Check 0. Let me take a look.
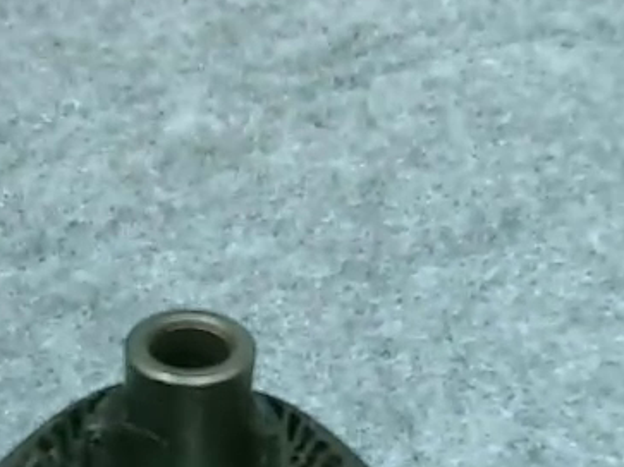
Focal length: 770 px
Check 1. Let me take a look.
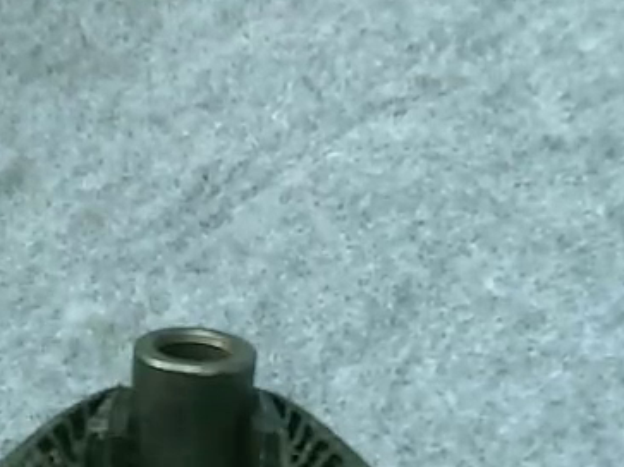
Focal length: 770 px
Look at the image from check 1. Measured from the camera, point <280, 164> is 176 millimetres away.
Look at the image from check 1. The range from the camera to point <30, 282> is 178 millimetres.
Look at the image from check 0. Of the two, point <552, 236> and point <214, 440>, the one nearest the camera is point <214, 440>.
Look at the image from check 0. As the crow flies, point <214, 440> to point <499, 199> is 91 millimetres.
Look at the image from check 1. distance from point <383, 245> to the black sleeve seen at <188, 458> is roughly 73 millimetres
